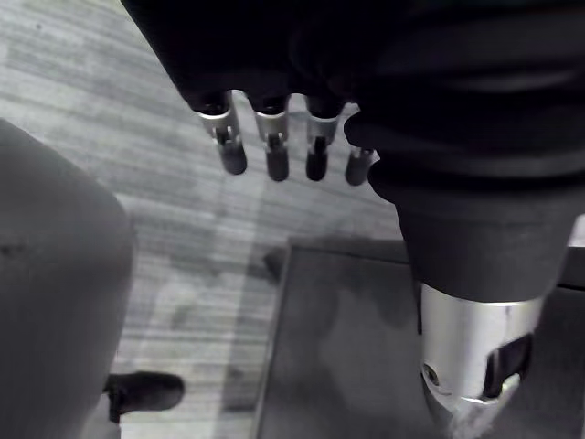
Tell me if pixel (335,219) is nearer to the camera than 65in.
yep
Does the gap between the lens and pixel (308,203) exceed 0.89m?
nope
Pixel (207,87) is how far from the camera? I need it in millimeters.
96mm
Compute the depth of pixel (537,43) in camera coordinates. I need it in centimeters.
3.9cm
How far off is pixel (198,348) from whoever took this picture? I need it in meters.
0.607m
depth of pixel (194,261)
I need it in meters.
0.606m
